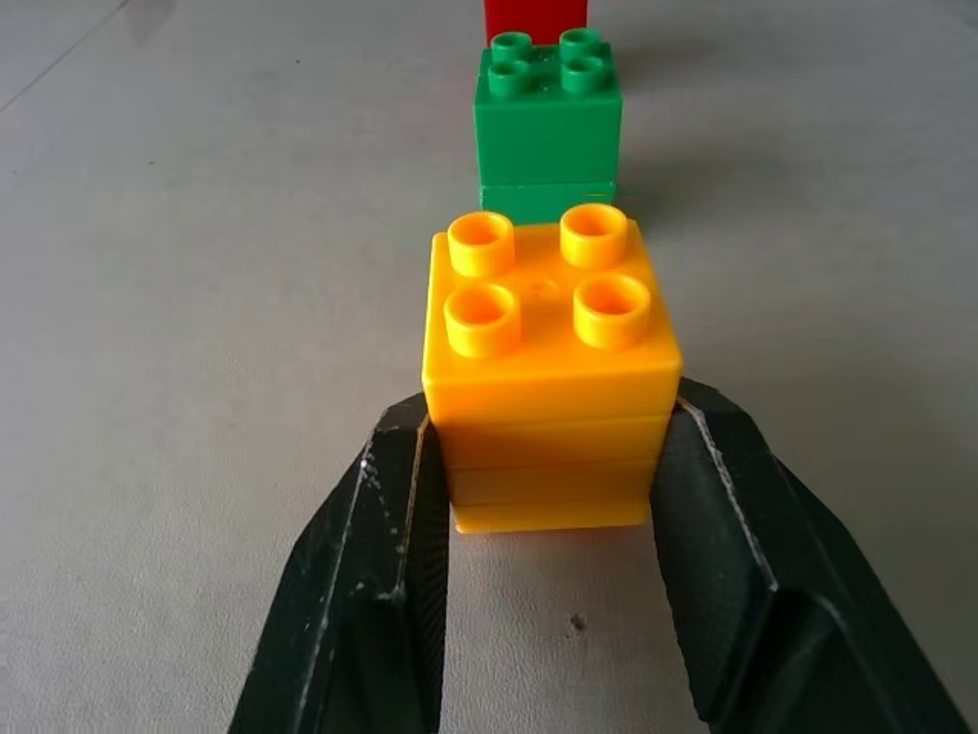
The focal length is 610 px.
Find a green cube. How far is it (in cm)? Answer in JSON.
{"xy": [547, 100], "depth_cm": 12.9}
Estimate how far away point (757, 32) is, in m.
0.221
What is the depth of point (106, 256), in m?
0.164
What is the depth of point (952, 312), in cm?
12.8
